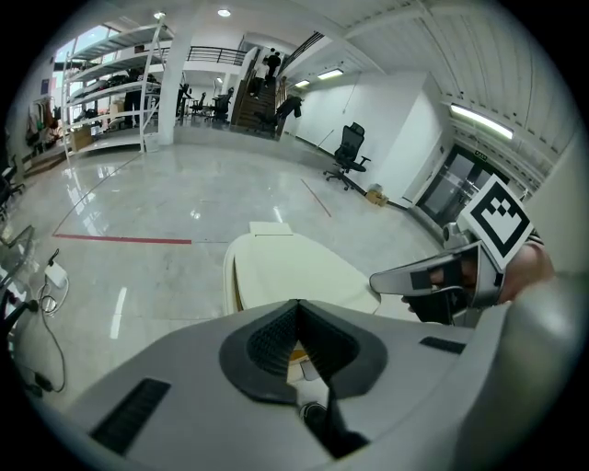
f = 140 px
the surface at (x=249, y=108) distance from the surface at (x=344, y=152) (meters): 3.15
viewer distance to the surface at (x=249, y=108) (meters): 3.05
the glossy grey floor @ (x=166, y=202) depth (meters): 0.74
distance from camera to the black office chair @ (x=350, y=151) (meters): 2.23
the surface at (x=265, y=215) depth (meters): 1.00
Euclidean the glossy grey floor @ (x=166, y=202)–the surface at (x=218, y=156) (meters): 1.25
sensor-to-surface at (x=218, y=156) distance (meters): 1.63
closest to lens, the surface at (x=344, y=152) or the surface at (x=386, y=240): surface at (x=386, y=240)
